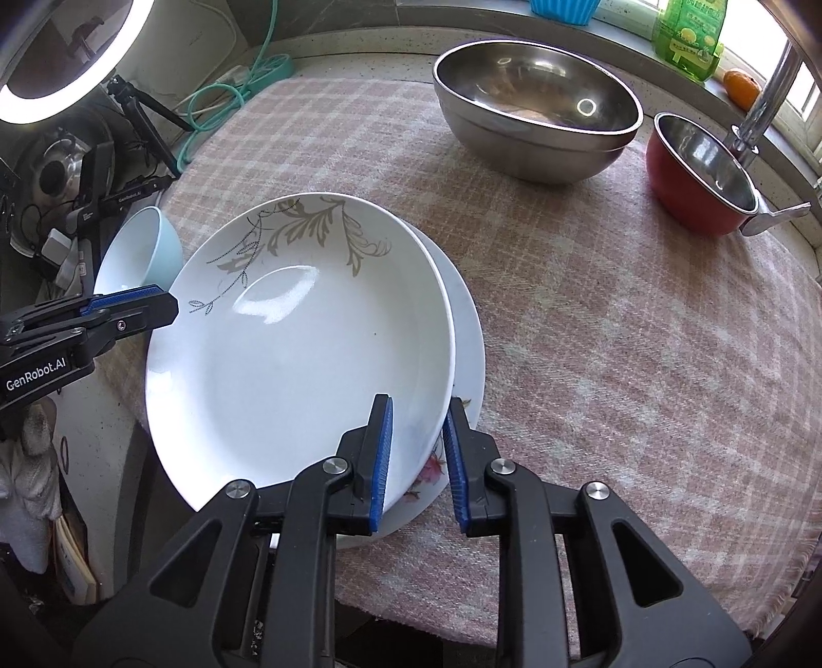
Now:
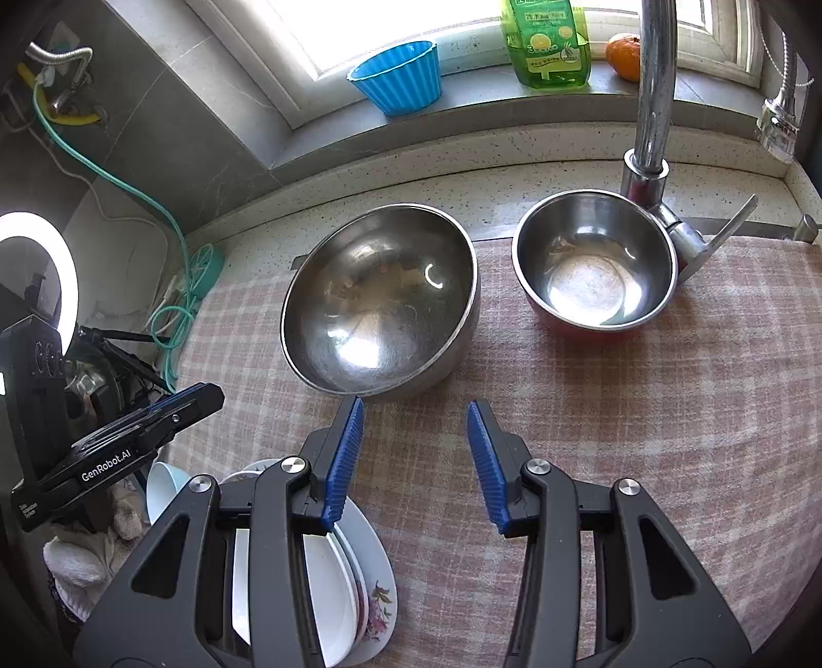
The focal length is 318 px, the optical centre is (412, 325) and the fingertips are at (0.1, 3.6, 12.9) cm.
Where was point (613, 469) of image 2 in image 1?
[695, 336]
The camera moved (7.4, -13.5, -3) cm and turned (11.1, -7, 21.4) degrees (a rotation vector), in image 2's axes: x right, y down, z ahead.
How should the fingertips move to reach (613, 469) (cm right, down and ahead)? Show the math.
Same point in image 1: (695, 336)
Lens distortion: too large to triangulate
Depth ≈ 16.1 cm
Right of the camera ≈ 13.1 cm
Down from the camera ≈ 9.5 cm
From the fingertips = (right, down, depth) - fingertips = (13.1, 9.5, 16.1) - (0.1, 3.6, 12.9) = (13.0, 5.9, 3.2) cm
Between the fingers? no
